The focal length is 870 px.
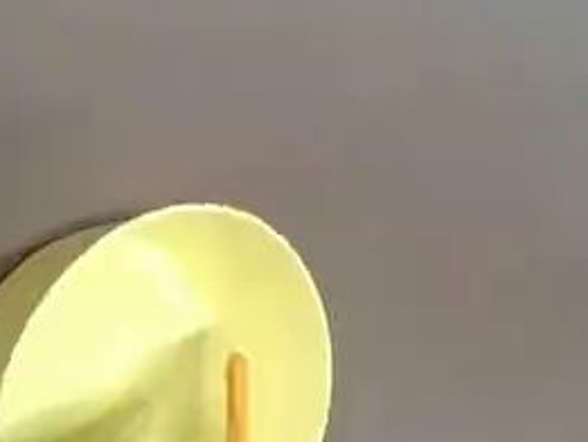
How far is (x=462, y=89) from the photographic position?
0.400 meters

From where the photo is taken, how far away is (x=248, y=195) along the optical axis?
30.8 centimetres

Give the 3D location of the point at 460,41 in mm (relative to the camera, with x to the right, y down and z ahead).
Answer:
(74, -79, 395)

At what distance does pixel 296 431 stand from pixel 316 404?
0.011 meters

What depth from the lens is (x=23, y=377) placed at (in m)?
0.246

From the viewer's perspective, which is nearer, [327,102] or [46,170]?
[46,170]

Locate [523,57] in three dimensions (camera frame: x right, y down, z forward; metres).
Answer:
(0.113, -0.080, 0.435)

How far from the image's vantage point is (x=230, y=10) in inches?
11.62

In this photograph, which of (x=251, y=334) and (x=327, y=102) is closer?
(x=251, y=334)

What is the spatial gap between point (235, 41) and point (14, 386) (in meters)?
0.134

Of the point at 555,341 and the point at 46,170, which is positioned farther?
the point at 555,341

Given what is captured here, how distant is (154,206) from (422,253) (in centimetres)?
15.1

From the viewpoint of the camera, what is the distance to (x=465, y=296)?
1.377 feet

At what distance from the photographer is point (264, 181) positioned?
0.314 meters

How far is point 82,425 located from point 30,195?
0.072 meters

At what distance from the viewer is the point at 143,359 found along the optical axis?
27.8cm

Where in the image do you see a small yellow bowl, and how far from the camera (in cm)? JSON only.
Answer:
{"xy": [100, 409], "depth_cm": 26.7}

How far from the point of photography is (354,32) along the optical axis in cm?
34.3
